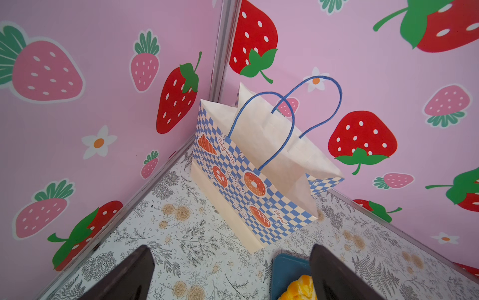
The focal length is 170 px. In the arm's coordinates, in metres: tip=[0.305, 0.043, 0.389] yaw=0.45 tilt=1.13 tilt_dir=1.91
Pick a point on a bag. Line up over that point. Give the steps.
Bag: at (260, 190)
Going straight down, the gripper lands at: (196, 280)
Offset right in the image ≈ 0.077 m
Offset up in the image ≈ 0.109 m
Image right, in the arm's axes = (cos(yaw), sin(yaw)) = (cos(0.45), sin(0.45)) = (0.900, 0.435)
Image up, in the arm's axes = (-sin(yaw), cos(yaw)) = (-0.435, 0.900)
Move = offset right × image right + offset up × image up = 0.077 × (0.900, 0.435) + 0.109 × (-0.435, 0.900) = (0.022, 0.132) m
Target = tip + move = (0.305, 0.043) + (0.022, 0.132) = (0.327, 0.175) m
Distance to move = √(0.022² + 0.132²) = 0.134 m
Lined up to begin with (within 0.02 m)? 0.134 ≥ 0.02, so no
